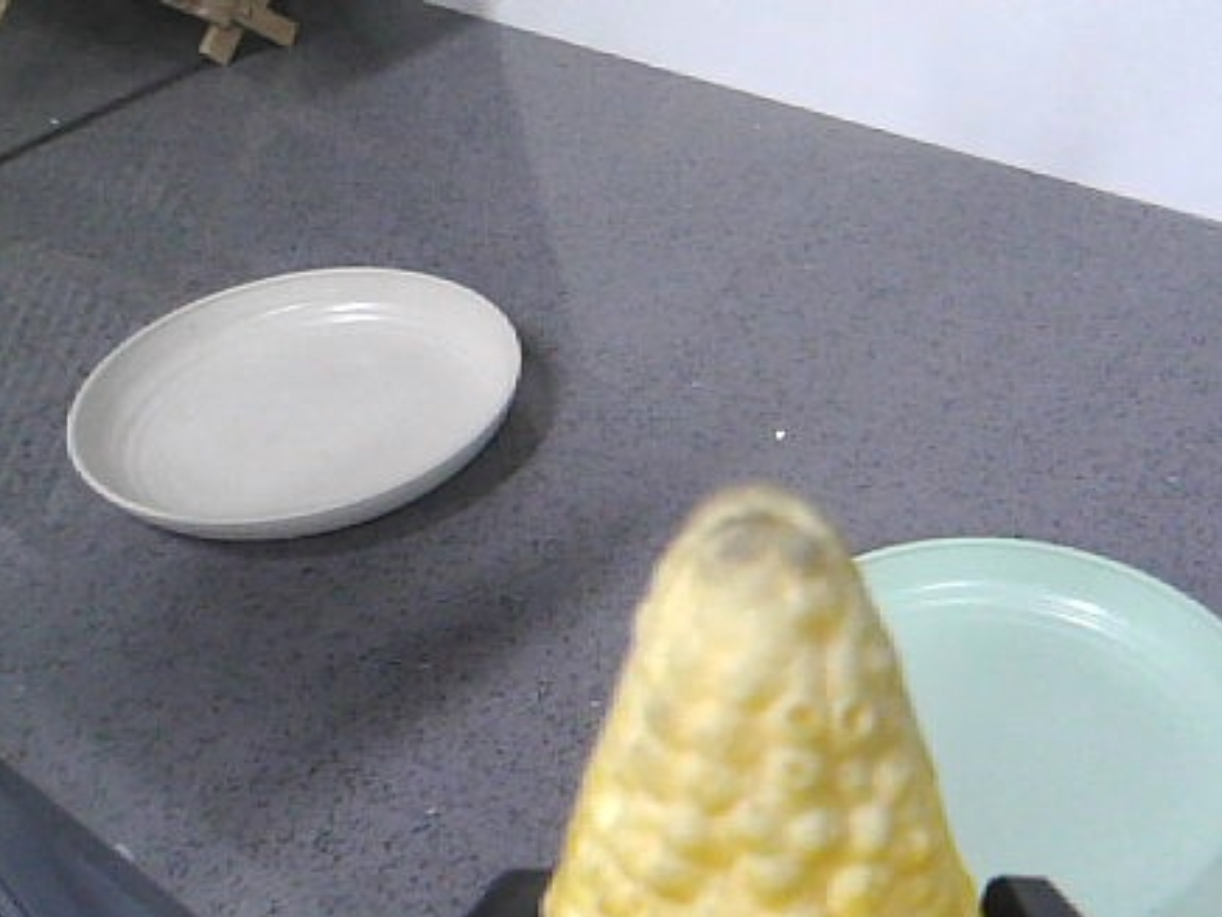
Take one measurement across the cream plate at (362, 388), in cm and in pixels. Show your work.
Physical size ≈ 20.1 cm
Edge pixels: (74, 460), (520, 349)
Apparent size = √((520 − 74)² + (460 − 349)²) = 460 px
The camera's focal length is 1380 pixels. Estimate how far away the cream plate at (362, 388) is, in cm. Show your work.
Depth = focal length × physical size / apparent size = 1380 × 20.1 / 460 = 60.3 cm
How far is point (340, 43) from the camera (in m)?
0.985
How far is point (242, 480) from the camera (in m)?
0.622
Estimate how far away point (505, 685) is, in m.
0.530
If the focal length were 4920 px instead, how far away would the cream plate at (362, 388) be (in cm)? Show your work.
Depth = focal length × physical size / apparent size = 4920 × 20.1 / 460 = 215.0 cm
